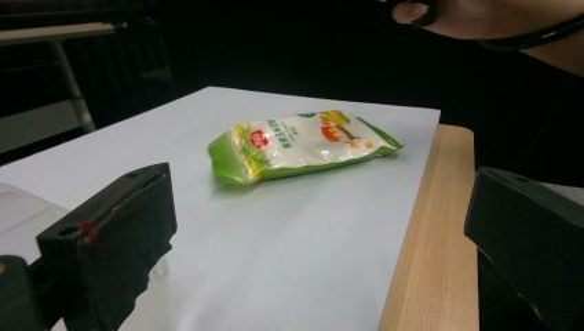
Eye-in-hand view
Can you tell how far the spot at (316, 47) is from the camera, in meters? 0.914 m
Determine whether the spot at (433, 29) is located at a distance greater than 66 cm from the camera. nope
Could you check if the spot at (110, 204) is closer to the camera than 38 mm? nope
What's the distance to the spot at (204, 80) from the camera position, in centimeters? 129.7 cm
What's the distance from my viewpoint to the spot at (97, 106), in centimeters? 209.2 cm
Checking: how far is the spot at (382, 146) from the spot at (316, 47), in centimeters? 64.8 cm
